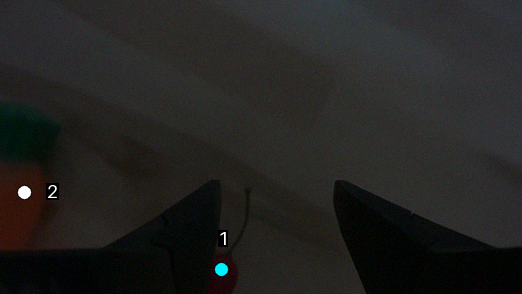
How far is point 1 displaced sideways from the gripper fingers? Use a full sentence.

Compared with the fingertips, point 1 sits off to the side by 2.9 cm left.

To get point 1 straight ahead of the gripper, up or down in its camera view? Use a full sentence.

To face point 1 head-on, the arm should shift in its camera frame down.

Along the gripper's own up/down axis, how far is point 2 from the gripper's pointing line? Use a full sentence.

Viewed through the wrist-mounted camera, point 2 is displaced vertically from the gripper's boresight by 0.1 cm down.

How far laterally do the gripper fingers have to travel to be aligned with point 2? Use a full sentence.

Compared with the fingertips, point 2 sits off to the side by 10.9 cm left.

